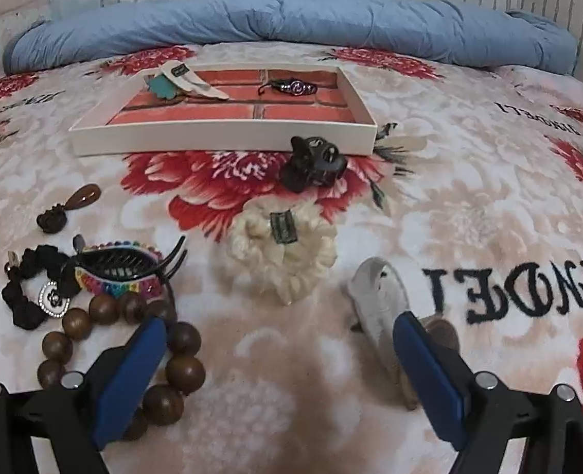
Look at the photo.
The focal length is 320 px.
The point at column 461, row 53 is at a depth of 701 mm.
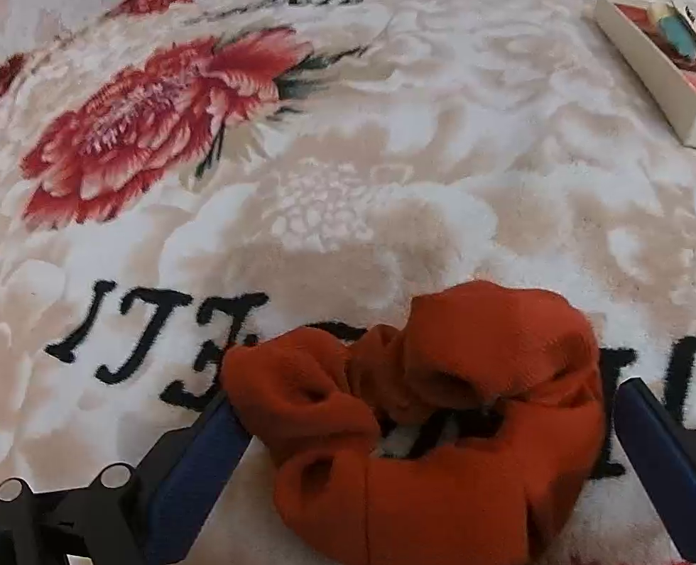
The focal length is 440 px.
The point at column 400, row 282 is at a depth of 165 mm.
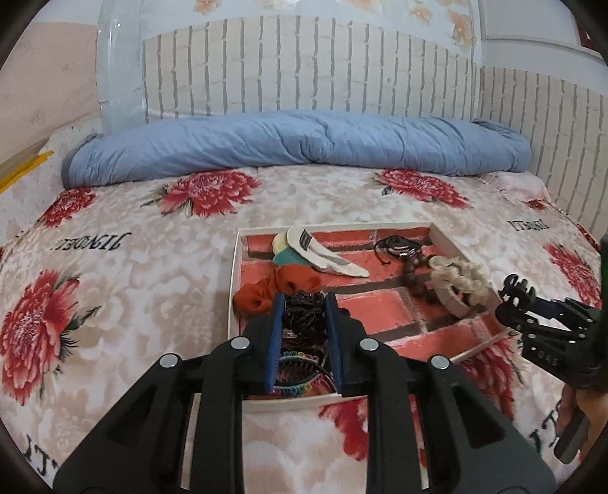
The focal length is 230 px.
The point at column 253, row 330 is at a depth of 89 mm.
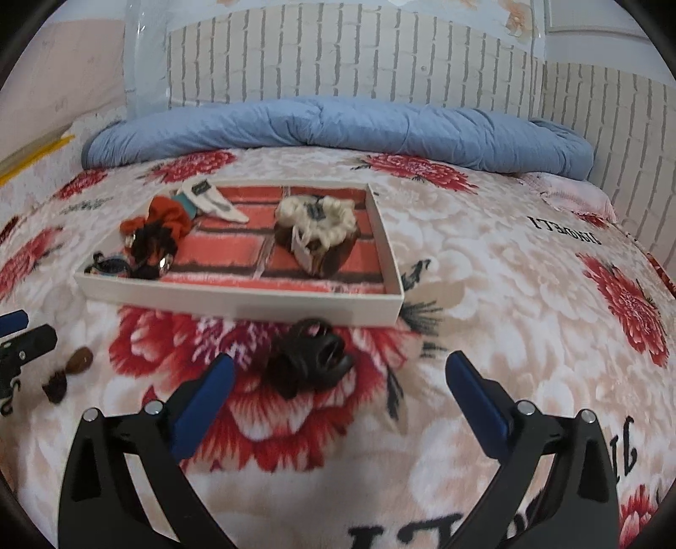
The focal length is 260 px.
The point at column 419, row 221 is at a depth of 350 mm.
